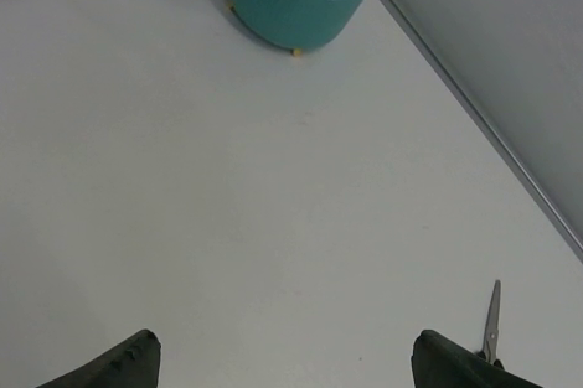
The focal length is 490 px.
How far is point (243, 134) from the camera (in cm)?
49.5
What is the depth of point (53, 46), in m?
0.443
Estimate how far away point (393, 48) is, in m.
0.623
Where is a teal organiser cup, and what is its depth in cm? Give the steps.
Pixel: (298, 16)
Endpoints: (231, 9), (355, 9)
Size in pixels = 355 − 231 = 124 px
Physical size ≈ 13.1 cm
Depth = focal length × physical size / size in pixels = 490 × 13.1 / 124 = 51.8 cm
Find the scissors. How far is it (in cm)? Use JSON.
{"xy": [490, 345], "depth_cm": 53.2}
